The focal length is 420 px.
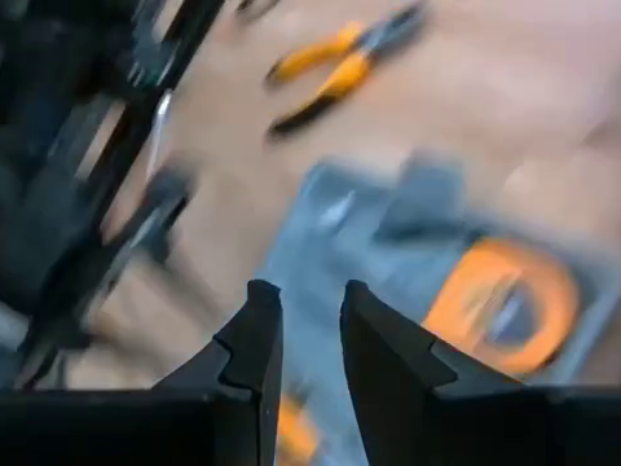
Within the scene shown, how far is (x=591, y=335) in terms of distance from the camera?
0.209 metres

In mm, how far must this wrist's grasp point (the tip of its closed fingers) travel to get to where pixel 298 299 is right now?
207

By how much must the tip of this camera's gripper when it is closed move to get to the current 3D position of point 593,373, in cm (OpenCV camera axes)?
(13.0, 4.7, 9.5)

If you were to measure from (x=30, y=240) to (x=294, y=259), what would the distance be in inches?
6.98

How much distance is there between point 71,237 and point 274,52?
0.957ft

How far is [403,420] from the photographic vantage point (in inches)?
2.68

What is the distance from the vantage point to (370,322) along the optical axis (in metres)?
0.081

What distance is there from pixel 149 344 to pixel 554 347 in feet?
1.209

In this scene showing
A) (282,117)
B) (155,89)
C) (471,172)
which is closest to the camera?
(471,172)

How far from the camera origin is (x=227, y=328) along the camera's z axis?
7.6 cm

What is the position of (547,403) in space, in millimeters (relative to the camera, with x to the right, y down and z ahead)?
(21, 15, 39)

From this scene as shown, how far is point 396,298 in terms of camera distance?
0.260 meters

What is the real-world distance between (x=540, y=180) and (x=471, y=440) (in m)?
0.227

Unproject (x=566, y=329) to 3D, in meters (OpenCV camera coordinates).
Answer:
(0.125, 0.047, 0.215)

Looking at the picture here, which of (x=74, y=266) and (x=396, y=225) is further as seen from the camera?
(x=396, y=225)

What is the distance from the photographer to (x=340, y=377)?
0.269 m

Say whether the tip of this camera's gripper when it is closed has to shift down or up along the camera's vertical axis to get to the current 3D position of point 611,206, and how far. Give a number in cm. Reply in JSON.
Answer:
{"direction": "up", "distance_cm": 3.2}

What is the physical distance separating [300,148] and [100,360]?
0.358 meters

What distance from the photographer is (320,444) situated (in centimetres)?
25.9

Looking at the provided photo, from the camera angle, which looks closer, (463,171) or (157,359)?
(463,171)

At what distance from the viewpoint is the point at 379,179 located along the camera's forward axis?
305mm

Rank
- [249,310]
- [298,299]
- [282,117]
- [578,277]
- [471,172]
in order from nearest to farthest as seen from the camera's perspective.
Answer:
[249,310]
[578,277]
[471,172]
[298,299]
[282,117]

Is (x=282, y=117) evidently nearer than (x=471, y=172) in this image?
No

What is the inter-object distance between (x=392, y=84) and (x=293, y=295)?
17.8 centimetres

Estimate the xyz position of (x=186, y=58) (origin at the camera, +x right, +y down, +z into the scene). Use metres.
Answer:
(-0.168, -0.236, 0.557)

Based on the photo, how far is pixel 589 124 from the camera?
0.773 feet

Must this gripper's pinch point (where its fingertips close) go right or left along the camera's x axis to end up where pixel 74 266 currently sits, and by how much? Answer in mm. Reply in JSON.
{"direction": "left", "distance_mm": 147}
